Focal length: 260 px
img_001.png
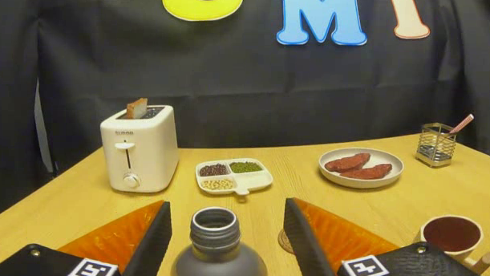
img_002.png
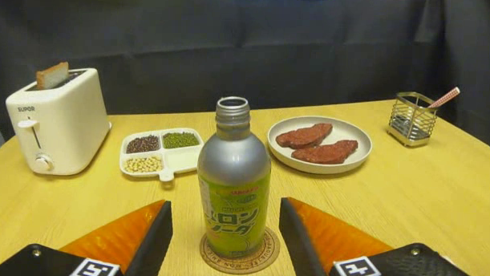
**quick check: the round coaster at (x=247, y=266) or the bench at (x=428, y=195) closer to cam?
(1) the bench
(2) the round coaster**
2

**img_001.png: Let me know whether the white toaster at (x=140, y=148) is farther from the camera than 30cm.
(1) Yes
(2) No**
1

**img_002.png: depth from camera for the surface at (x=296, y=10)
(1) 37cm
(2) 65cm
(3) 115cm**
2

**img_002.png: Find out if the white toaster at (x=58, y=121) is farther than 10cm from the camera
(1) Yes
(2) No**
1

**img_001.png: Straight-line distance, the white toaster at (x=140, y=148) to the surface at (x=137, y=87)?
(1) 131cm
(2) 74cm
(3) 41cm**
3

